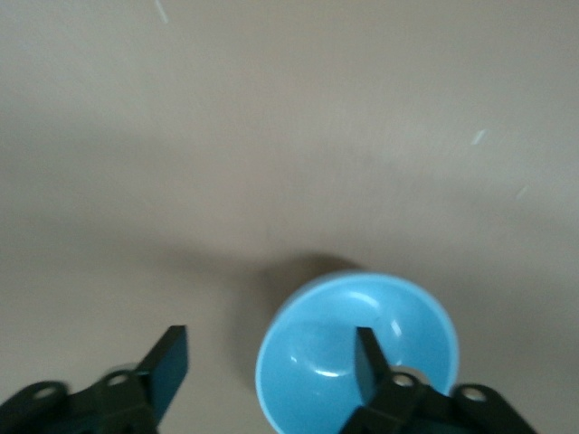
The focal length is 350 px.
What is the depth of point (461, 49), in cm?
24.7
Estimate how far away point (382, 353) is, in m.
0.130
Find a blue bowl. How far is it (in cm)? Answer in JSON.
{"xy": [308, 392], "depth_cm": 25.2}
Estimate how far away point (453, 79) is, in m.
0.250
